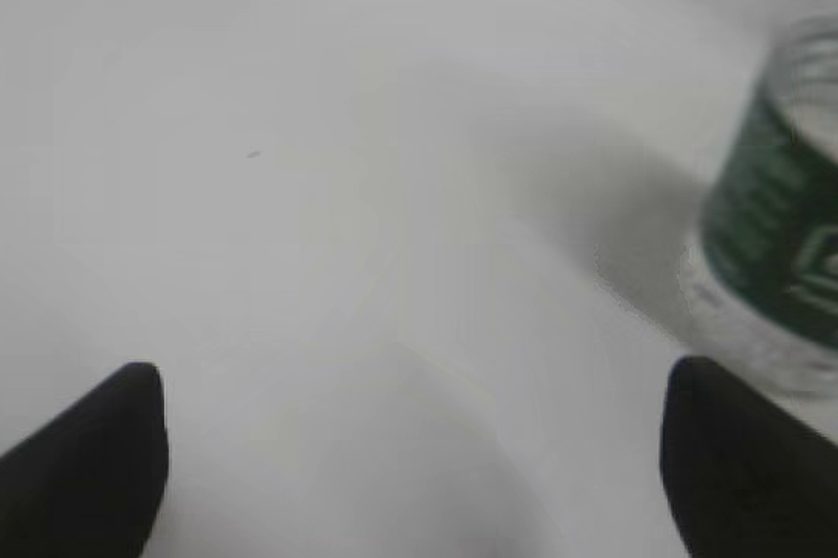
fingers to the bottle @ x=809, y=212 forward along the gripper's axis: 4.1 cm
planar gripper move to the bottle @ x=809, y=212: 7.9 cm right, 1.8 cm up
